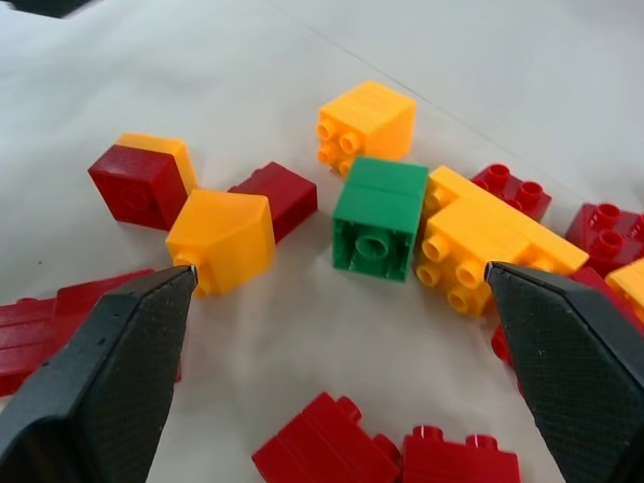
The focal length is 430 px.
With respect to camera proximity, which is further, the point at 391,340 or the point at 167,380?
the point at 391,340

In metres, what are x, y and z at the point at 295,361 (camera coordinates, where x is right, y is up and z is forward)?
(-0.010, -0.043, 0.152)

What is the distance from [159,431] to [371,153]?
0.488 ft

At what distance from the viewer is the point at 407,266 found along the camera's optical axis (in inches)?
6.22

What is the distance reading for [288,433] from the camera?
0.116 m

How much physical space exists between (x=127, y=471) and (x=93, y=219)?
0.525 ft

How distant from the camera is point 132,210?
7.27 inches

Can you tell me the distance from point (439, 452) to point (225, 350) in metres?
0.080

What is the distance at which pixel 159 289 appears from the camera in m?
0.081

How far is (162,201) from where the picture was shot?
0.177m

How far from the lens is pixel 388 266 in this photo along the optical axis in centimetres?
16.5

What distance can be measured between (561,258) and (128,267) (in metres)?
0.163

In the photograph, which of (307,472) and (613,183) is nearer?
(307,472)

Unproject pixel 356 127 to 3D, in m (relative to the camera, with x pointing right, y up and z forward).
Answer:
(0.015, 0.050, 0.188)

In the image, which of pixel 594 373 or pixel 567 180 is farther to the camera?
pixel 567 180

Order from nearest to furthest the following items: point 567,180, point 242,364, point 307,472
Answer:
point 307,472 → point 242,364 → point 567,180

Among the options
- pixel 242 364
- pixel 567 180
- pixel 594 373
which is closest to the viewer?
pixel 594 373

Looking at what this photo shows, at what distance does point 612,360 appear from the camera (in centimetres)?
6.2

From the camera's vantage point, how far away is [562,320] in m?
0.073

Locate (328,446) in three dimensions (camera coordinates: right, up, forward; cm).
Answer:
(0.2, -5.5, 11.3)

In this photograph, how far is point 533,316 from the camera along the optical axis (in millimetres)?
83

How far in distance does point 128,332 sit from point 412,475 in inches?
3.15

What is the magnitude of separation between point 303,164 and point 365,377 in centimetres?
11.3
